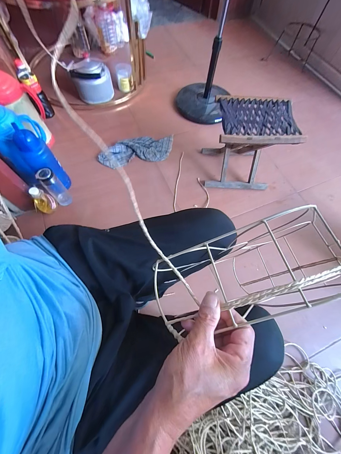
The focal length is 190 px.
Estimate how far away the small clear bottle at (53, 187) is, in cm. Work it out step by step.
Edges: (39, 169), (69, 204)
True size ≈ 20.0 cm
Apparent size = √((69 - 39)² + (204 - 169)²) = 46 px
Depth = focal length × true size / apparent size = 190 × 20.0 / 46 = 82.6 cm
